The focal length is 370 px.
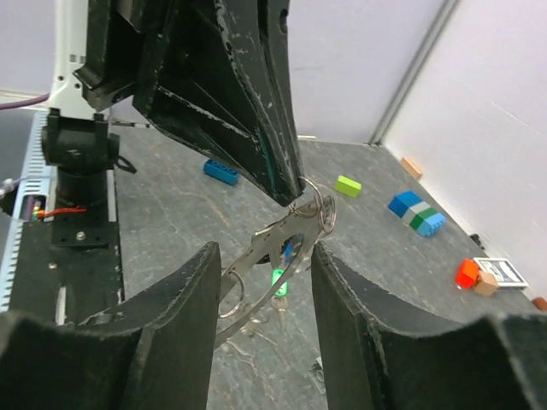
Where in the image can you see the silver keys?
(264, 248)

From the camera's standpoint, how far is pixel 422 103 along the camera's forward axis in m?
0.951

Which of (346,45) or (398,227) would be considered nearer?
(398,227)

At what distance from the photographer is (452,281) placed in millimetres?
662

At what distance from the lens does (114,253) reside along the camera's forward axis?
0.486 metres

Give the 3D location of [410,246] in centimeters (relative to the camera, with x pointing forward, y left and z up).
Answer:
(70.5, -26.2, -7.9)

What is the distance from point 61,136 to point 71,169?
0.169 ft

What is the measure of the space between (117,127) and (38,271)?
0.367 meters

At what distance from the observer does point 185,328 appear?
0.262ft

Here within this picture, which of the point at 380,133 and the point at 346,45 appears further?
the point at 380,133

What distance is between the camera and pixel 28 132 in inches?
24.40

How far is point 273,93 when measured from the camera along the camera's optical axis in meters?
0.152

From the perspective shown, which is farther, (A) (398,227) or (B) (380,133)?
(B) (380,133)

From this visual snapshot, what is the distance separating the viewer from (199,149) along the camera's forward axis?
0.577 feet

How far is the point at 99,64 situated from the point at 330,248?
0.528 metres

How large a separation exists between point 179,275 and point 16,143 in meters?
0.634

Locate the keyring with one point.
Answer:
(318, 205)

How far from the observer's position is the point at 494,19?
30.74 inches

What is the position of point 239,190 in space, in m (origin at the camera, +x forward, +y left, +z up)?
(0.675, 0.062, 0.026)
